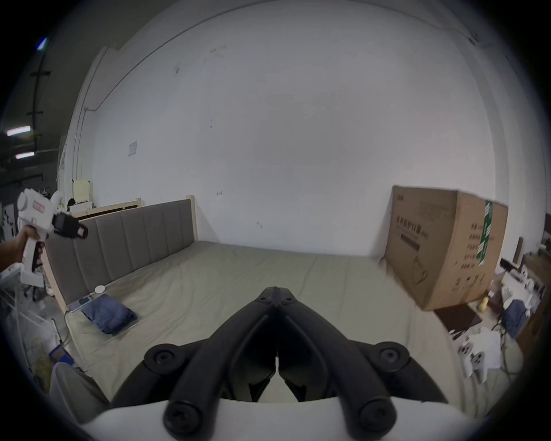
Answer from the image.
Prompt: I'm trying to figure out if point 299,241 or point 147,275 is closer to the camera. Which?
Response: point 147,275

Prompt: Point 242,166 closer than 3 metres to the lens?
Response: yep

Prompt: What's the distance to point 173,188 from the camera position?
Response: ~1.316 metres

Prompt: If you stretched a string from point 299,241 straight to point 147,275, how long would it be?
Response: ~0.987 metres

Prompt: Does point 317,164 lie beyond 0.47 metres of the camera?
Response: yep

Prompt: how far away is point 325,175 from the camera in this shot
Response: ~0.995 metres

